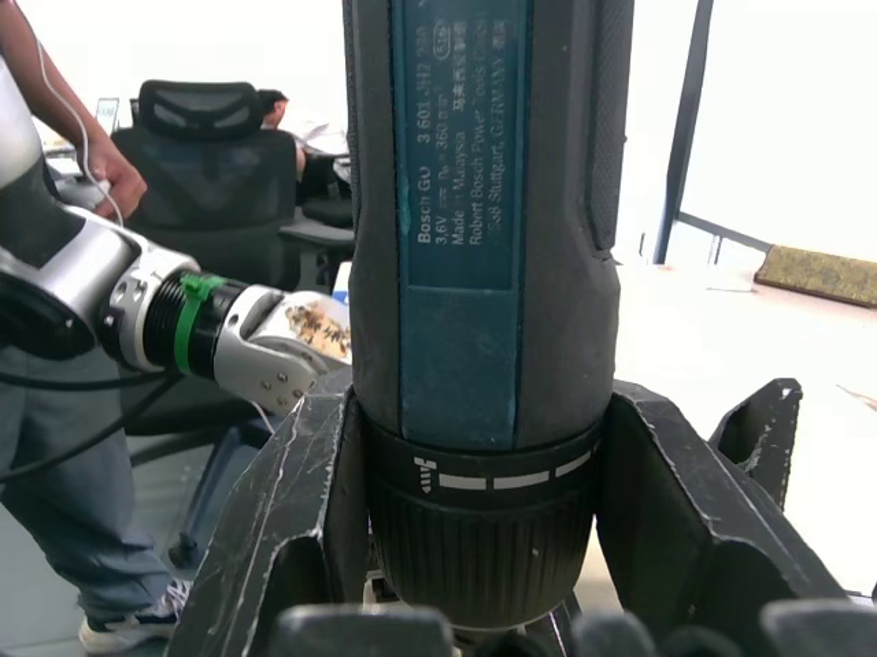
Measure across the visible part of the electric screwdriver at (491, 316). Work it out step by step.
Actual size ≈ 3.5 cm
Edge pixels: (351, 316), (617, 316)
Size in the image = 617 - 351 = 266 px
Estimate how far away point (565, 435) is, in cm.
7.2
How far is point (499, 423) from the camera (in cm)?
6.9
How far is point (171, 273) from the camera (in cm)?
28.6
